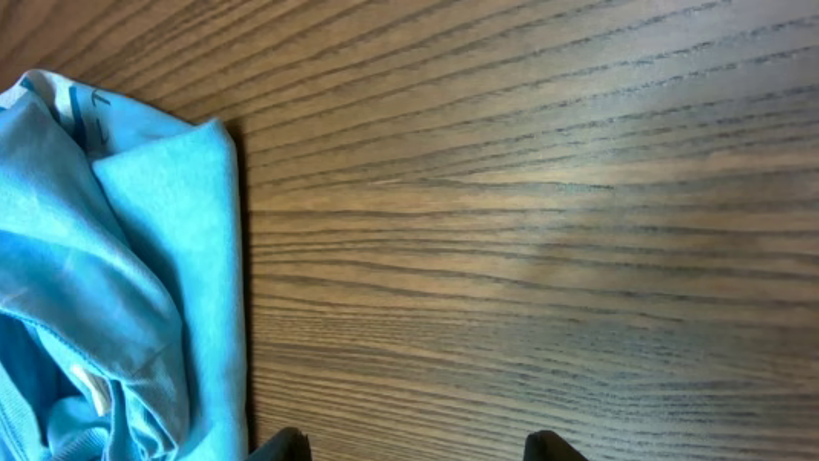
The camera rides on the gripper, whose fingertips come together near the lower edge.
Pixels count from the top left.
the cloth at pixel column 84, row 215 L/R of the jaws: Left.
gripper approach offset of the cloth: 14 centimetres.
